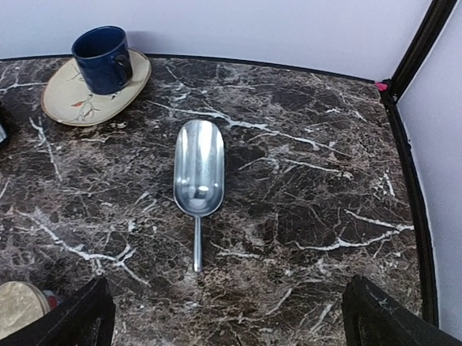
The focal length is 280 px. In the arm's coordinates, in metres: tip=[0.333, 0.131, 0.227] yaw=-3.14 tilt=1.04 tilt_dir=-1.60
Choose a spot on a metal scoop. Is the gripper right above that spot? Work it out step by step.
Metal scoop: at (199, 146)
Spot straight below the gripper: (218, 312)
Gap right in the picture ~ -0.025 m
Gap up in the picture ~ 0.180 m
Picture right, in the arm's axes = (cos(yaw), sin(yaw)) = (cos(-3.14), sin(-3.14)) = (-1.000, -0.002)
Picture up, in the arm's axes = (-sin(yaw), cos(yaw)) = (0.002, -1.000)
Move = gap right * picture right + gap up * picture up = -0.025 * (-1.000, -0.002) + 0.180 * (0.002, -1.000) = (0.025, -0.180) m
Goal = tip + move = (0.333, 0.131) + (0.025, -0.180) = (0.358, -0.049) m
Length of the move = sqrt(0.025**2 + (-0.180)**2) = 0.182 m
Lined up (within 0.02 m)? 0.182 >= 0.02, so no
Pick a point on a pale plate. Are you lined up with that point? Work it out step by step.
Pale plate: at (68, 101)
Spot straight below the gripper: (218, 312)
Gap right in the picture ~ -0.265 m
Gap up in the picture ~ 0.301 m
Picture right, in the arm's axes = (cos(yaw), sin(yaw)) = (cos(-3.14), sin(-3.14)) = (-1.000, -0.002)
Picture up, in the arm's axes = (-sin(yaw), cos(yaw)) = (0.002, -1.000)
Move = gap right * picture right + gap up * picture up = -0.265 * (-1.000, -0.002) + 0.301 * (0.002, -1.000) = (0.266, -0.300) m
Goal = tip + move = (0.333, 0.131) + (0.266, -0.300) = (0.599, -0.169) m
Length of the move = sqrt(0.266**2 + (-0.300)**2) = 0.401 m
Lined up (within 0.02 m)? 0.401 >= 0.02, so no
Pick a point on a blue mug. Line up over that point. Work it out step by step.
Blue mug: at (100, 44)
Spot straight below the gripper: (218, 312)
Gap right in the picture ~ -0.206 m
Gap up in the picture ~ 0.373 m
Picture right, in the arm's axes = (cos(yaw), sin(yaw)) = (cos(-3.14), sin(-3.14)) = (-1.000, -0.002)
Picture up, in the arm's axes = (-sin(yaw), cos(yaw)) = (0.002, -1.000)
Move = gap right * picture right + gap up * picture up = -0.206 * (-1.000, -0.002) + 0.373 * (0.002, -1.000) = (0.207, -0.373) m
Goal = tip + move = (0.333, 0.131) + (0.207, -0.373) = (0.540, -0.242) m
Length of the move = sqrt(0.207**2 + (-0.373)**2) = 0.427 m
Lined up before moving (within 0.02 m)? 0.427 >= 0.02, so no
